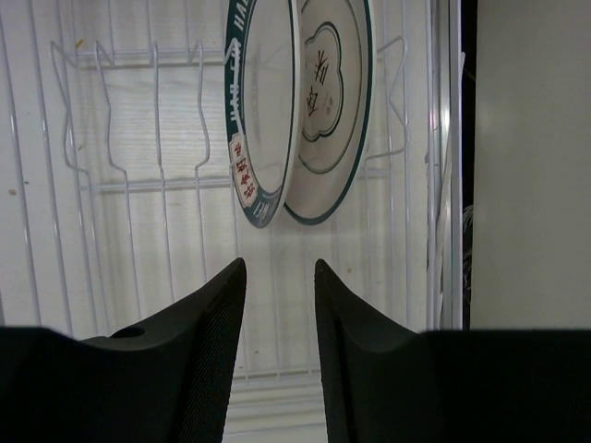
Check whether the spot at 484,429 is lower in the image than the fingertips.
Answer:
yes
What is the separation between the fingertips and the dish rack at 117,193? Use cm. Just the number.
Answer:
24.7
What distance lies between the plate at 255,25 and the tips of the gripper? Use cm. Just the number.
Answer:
18.7
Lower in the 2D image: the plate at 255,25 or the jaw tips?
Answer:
the jaw tips
